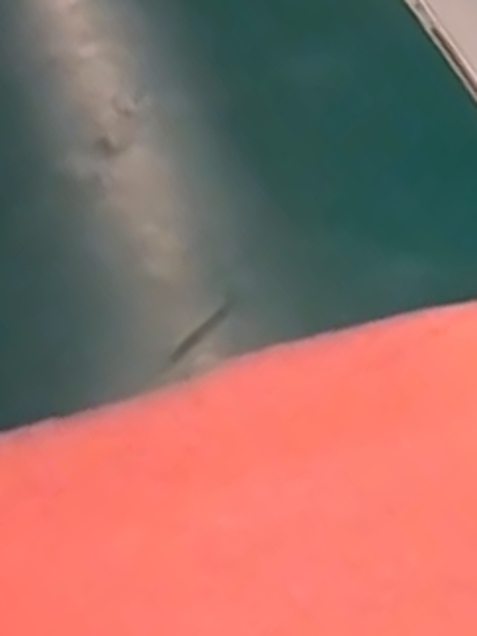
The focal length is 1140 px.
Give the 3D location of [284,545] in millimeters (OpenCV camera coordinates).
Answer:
(13, 63, 326)

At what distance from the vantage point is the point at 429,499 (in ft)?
1.11

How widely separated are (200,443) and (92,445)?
0.107 feet

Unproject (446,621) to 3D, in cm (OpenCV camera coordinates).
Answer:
(5.5, 8.0, 31.4)

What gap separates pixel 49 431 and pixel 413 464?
110 mm

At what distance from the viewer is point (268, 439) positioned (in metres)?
0.35

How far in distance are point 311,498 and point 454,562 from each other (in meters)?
0.04

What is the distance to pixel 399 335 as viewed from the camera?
1.224ft

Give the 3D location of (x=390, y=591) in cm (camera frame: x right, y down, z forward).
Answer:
(4.1, 7.3, 31.9)

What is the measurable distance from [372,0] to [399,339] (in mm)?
205

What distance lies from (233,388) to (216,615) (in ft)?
0.25

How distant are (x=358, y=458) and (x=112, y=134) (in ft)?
0.62

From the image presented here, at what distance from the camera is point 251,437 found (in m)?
0.35

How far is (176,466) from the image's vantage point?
0.35m

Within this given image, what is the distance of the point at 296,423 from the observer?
0.35m

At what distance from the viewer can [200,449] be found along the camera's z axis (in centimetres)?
35.0

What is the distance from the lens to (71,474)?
342mm

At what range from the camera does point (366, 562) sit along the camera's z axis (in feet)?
1.06
